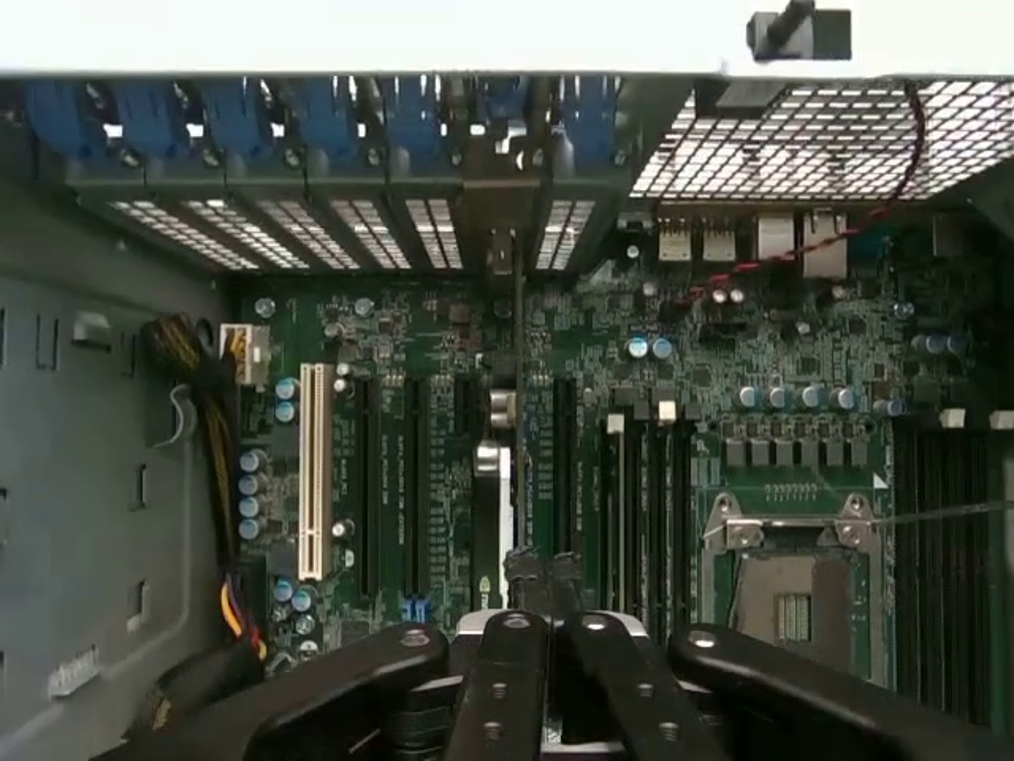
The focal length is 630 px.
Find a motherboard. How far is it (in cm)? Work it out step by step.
Pixel: (656, 428)
Edges: (242, 437), (974, 460)
Apparent size = √((974 − 242)² + (460 − 437)²) = 732 px
Real size ≈ 30.9 cm
Depth = focal length × real size ÷ apparent size = 630 × 30.9 ÷ 732 = 26.6 cm
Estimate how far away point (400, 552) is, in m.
0.259
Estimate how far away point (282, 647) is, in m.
0.257
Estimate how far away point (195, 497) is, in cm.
23.8
